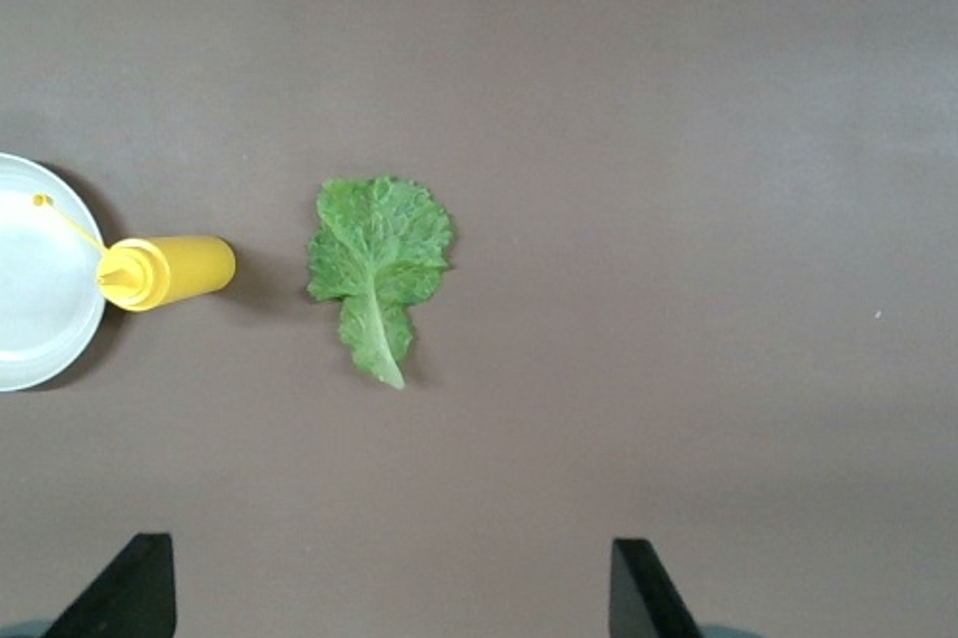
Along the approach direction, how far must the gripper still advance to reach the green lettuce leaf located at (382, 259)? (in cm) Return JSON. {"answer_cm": 43.9}
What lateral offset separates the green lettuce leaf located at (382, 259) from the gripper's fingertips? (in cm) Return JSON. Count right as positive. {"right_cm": -3.8}
